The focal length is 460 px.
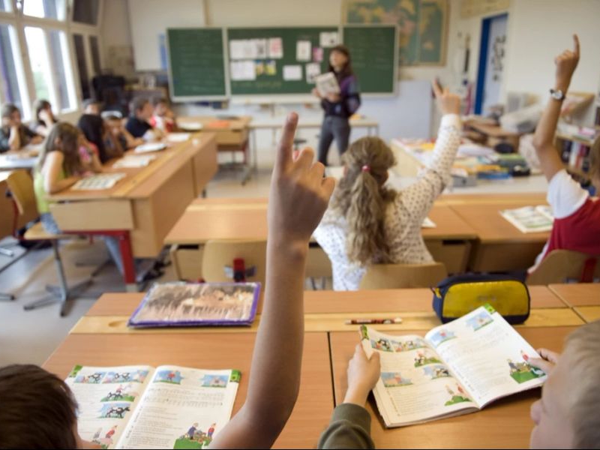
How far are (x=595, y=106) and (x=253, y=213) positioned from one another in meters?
1.58

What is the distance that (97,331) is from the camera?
110 centimetres

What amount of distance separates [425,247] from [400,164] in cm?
204

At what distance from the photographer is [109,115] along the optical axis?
438 cm

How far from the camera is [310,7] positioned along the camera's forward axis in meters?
1.17

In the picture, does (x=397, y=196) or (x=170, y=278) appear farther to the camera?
(x=170, y=278)

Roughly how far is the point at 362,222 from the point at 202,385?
75 cm

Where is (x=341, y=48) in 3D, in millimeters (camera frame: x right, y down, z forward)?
(358, -1517, 3935)

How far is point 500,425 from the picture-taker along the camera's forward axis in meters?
0.77

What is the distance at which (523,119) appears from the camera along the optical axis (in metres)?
4.06

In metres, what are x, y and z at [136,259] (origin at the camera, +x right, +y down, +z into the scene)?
(-1.16, 0.25, 3.26)

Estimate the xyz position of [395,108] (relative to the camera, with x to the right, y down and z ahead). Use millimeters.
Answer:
(1346, -1641, 6434)

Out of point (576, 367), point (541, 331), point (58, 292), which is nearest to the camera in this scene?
point (576, 367)

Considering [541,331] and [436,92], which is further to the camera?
[436,92]

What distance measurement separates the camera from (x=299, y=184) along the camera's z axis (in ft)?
1.31

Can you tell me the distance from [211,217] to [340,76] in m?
2.49

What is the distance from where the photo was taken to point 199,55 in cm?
602

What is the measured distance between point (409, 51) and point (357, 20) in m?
3.69

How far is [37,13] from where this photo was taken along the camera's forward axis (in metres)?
0.76

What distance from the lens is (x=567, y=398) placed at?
42 centimetres

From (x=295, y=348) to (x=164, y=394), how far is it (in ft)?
1.68

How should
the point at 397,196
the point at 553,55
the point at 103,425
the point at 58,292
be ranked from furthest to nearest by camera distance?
the point at 58,292
the point at 553,55
the point at 397,196
the point at 103,425
